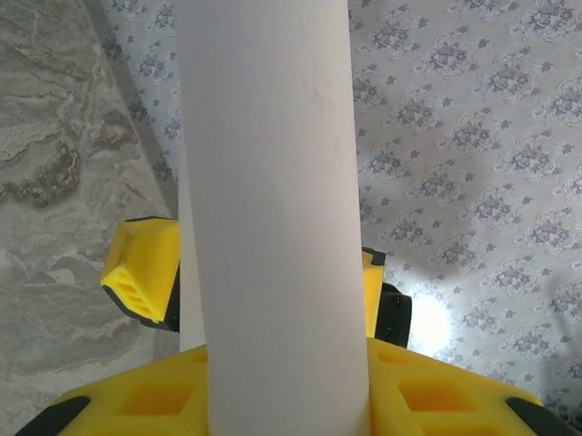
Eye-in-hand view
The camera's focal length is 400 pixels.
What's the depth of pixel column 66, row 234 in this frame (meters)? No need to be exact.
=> It's about 0.48 m away.
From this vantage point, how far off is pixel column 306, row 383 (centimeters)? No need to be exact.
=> That's 6 cm.
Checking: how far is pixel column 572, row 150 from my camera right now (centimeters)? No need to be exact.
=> Close to 54 cm.
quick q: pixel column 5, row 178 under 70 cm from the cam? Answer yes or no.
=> Yes
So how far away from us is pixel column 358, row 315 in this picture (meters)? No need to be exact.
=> It's roughly 0.07 m from the lens.
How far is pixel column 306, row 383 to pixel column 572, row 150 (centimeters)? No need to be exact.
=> Around 62 cm, point to point.
